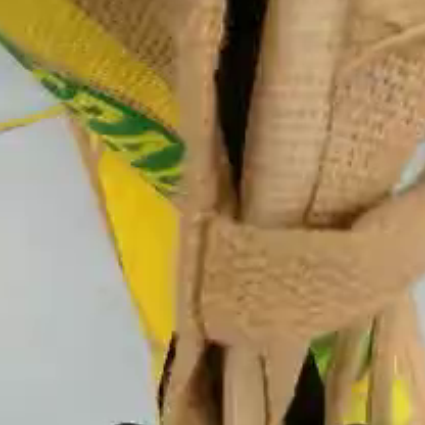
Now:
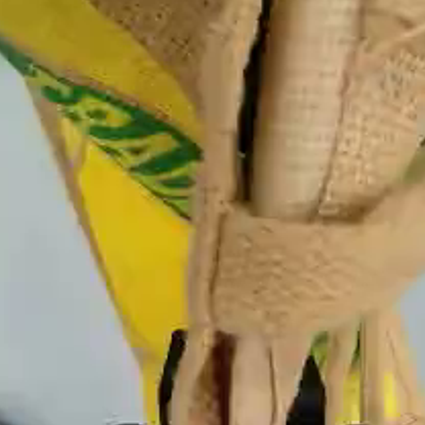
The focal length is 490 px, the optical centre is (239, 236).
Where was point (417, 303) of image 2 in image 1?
out of view
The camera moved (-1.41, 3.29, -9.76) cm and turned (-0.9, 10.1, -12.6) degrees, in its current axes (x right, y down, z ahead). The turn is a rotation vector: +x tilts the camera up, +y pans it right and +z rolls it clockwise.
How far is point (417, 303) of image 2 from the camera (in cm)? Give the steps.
Same point in image 1: out of view, so can't triangulate
Depth by eye ~ 107.8 cm
